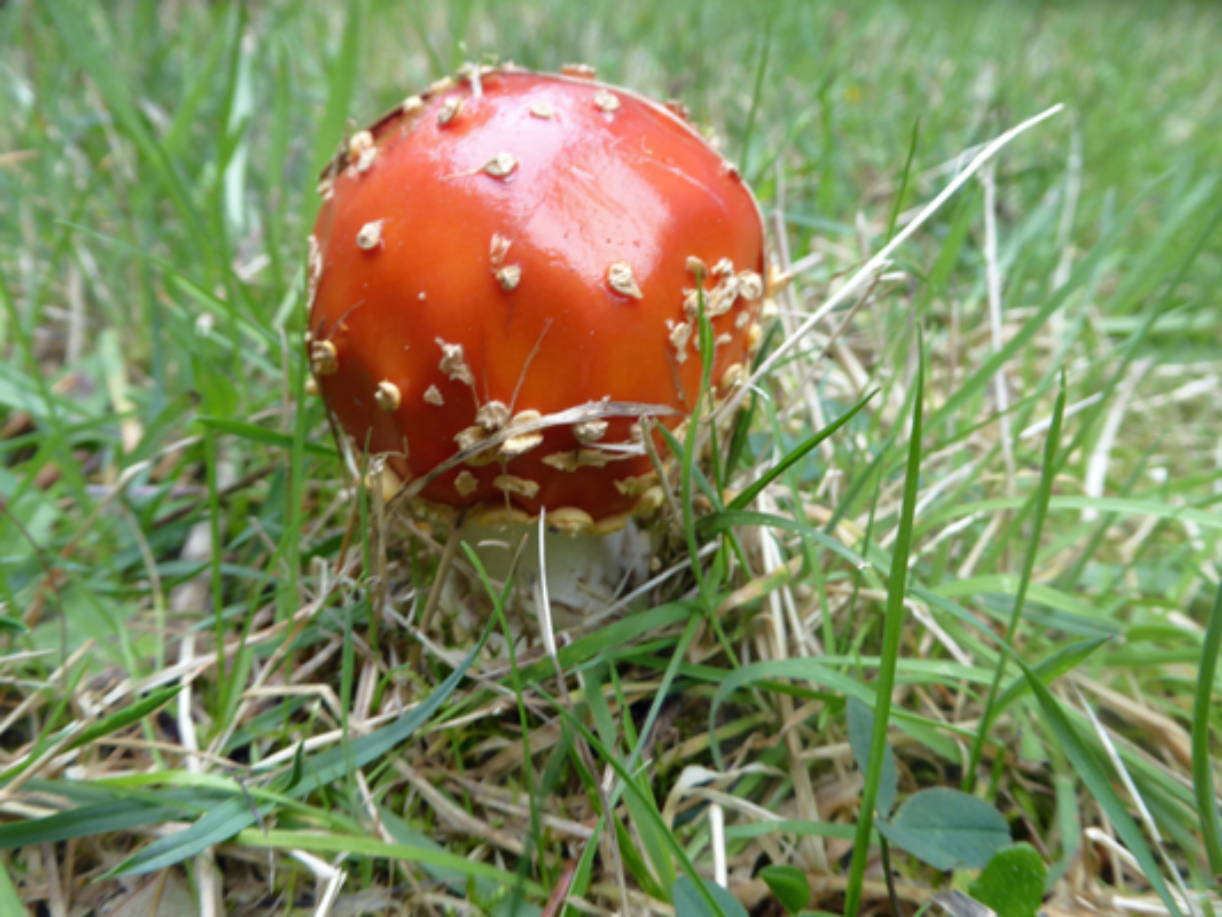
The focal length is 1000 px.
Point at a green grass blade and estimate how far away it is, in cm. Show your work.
Position in the image: (1023, 578)
Edge pixels: (968, 789), (1064, 381)
Apparent span = sqrt((1064 - 968)**2 + (789 - 381)**2) = 419 px
True span ~ 5.3 cm
Distance from the camera = focal length * true span / apparent span = 1000 * 5.3 / 419 = 12.6 cm
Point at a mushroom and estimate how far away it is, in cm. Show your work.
Position in the image: (530, 292)
Edge pixels: (397, 471), (663, 108)
Apparent span = sqrt((663 - 397)**2 + (471 - 108)**2) = 450 px
True span ~ 6.4 cm
Distance from the camera = focal length * true span / apparent span = 1000 * 6.4 / 450 = 14.2 cm
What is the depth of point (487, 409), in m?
0.14
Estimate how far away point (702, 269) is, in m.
0.14
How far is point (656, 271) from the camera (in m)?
0.14
